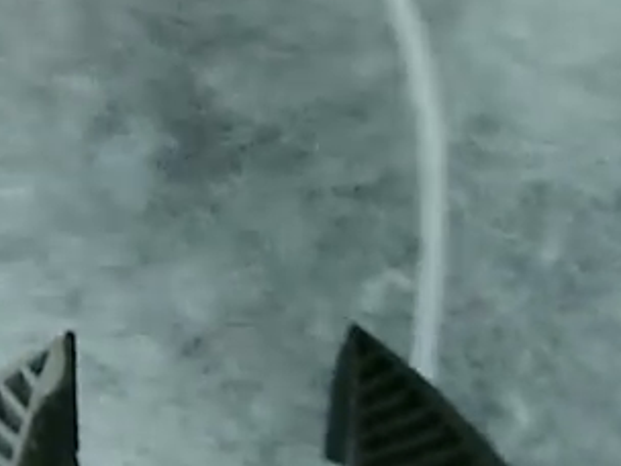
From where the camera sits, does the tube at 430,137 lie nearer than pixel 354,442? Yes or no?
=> no
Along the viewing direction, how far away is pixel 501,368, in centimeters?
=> Maybe 16.0 centimeters.
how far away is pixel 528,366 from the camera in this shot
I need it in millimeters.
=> Somewhere near 159 millimeters.
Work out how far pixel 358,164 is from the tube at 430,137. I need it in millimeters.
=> The distance is about 12 millimeters.
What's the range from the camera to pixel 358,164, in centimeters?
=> Roughly 15.6 centimeters.
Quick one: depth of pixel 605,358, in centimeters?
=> It's roughly 15.9 centimeters from the lens.
